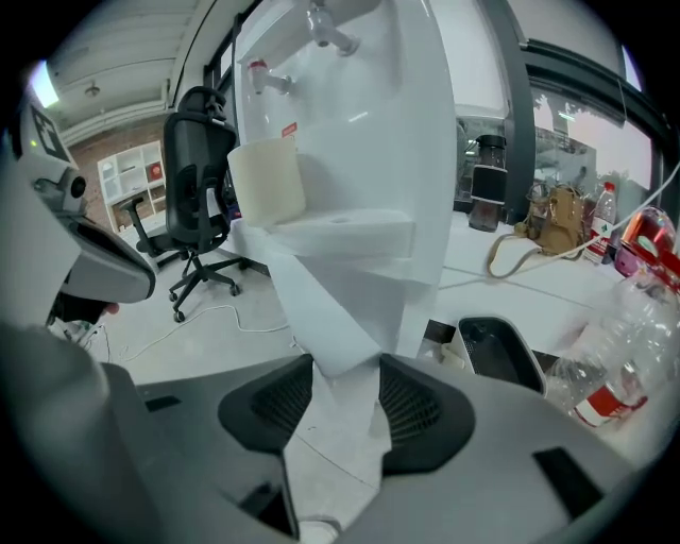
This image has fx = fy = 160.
Question: what depth is the dispenser at pixel (404, 139) at
Measure in cm.
Answer: 11.2 cm.

Question: Let me know the depth of the point at (262, 273). Measure in cm.
Answer: 108.9 cm.

Question: Range to the point at (317, 196) (cm)?
Answer: 19.8 cm.

Question: Guess how far the point at (491, 311) is from the lens. Measure in cm.
Answer: 35.2 cm.

Question: What's the distance from my viewpoint to the point at (227, 253) (cm)?
Answer: 143.8 cm.

Question: For my depth test, please say which of the point at (392, 237) and the point at (383, 209) is the farther object.
Answer: The point at (383, 209).

